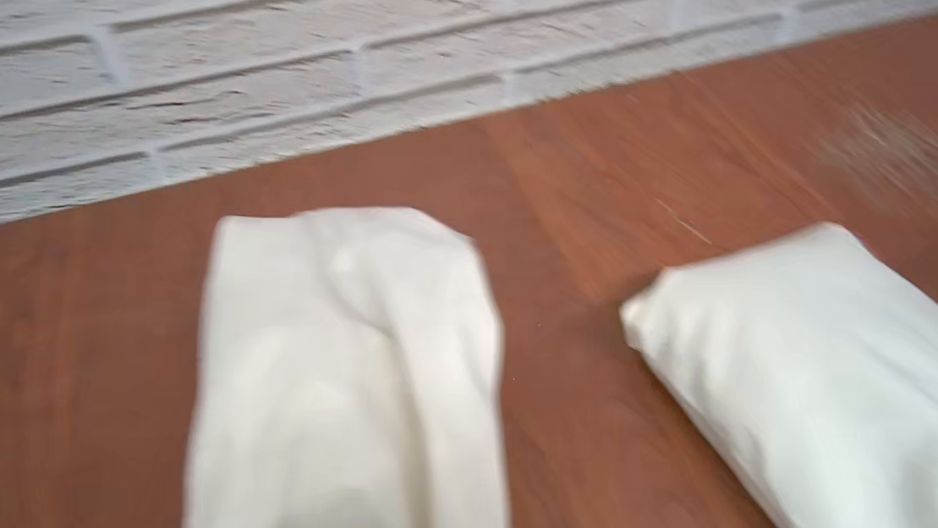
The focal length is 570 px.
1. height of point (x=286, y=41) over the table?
Its height is 8.4 cm.
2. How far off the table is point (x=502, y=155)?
Its height is 0.0 cm.
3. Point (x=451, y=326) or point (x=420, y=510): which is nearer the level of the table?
Point (x=420, y=510) is lower.
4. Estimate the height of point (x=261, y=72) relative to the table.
Its height is 6.5 cm.
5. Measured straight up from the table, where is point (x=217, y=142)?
It's 1.8 cm up.
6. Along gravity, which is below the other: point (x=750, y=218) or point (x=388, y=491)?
It's point (x=750, y=218).
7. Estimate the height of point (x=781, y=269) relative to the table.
It's 5.6 cm up.
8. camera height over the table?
The camera is at 29.9 cm.
